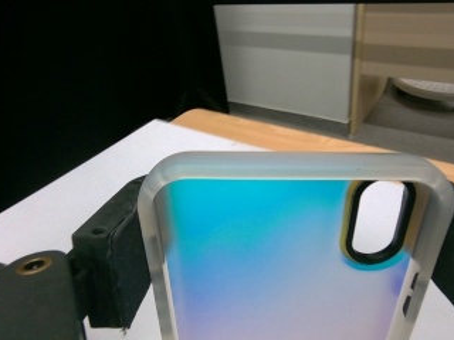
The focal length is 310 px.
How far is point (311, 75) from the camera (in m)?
1.516
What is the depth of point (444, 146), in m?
1.434
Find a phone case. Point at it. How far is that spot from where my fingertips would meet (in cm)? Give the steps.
Where the fingertips would meet: pixel (283, 187), depth ≈ 11.2 cm
Phone case: pixel (264, 275), depth ≈ 7.9 cm
Ahead = object depth − fingertip depth = 7.9 − 11.2 = -3.3 cm
Right of the fingertips ≈ -0.7 cm
Down from the fingertips ≈ 2.1 cm
Straight-line distance = √(ahead² + right² + down²) = √((-3.3)² + (-0.7)² + 2.1²) = 4.0 cm
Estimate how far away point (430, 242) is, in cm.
7.4
